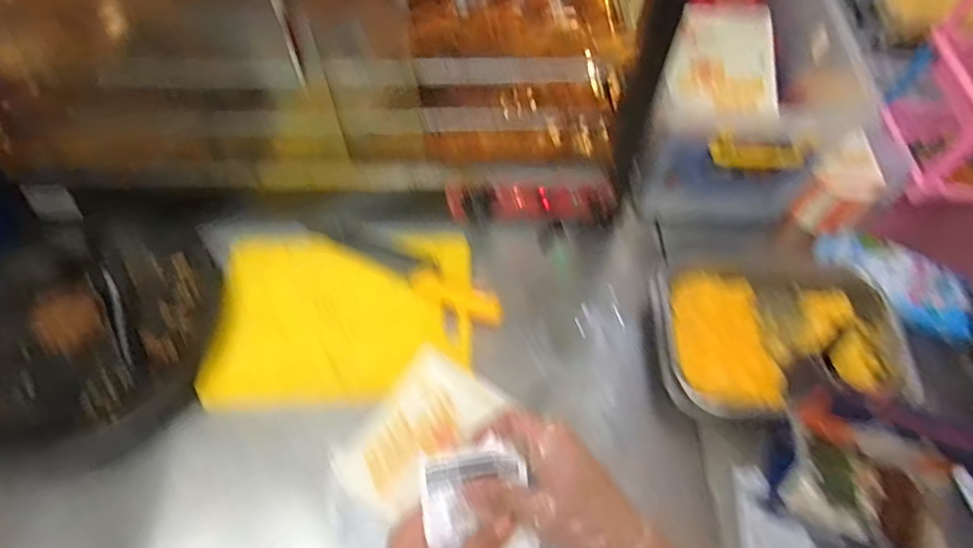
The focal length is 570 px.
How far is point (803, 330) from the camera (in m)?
0.728
